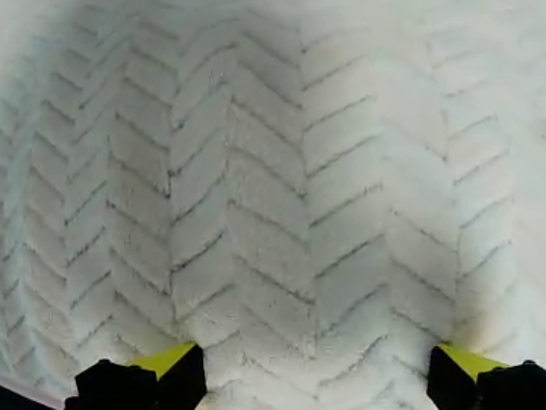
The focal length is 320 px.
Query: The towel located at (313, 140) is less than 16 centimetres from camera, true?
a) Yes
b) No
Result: a
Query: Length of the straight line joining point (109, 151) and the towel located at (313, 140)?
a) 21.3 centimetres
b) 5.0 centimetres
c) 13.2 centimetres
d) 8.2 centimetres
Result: d
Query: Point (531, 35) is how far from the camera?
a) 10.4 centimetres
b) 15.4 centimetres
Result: a
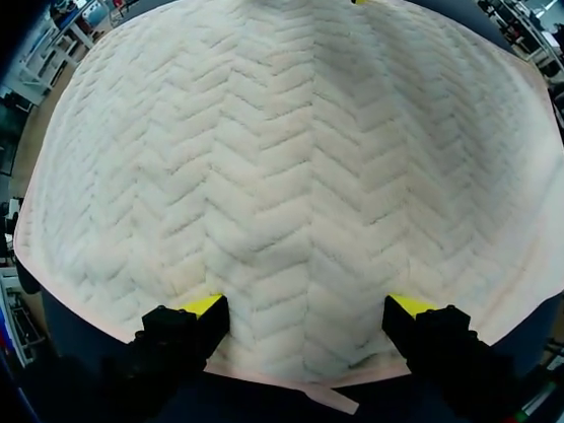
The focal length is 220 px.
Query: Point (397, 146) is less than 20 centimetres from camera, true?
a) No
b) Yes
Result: b
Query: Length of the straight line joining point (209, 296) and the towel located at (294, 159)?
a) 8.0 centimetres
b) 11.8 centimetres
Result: a
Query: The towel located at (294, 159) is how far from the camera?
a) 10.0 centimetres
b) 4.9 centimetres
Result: a
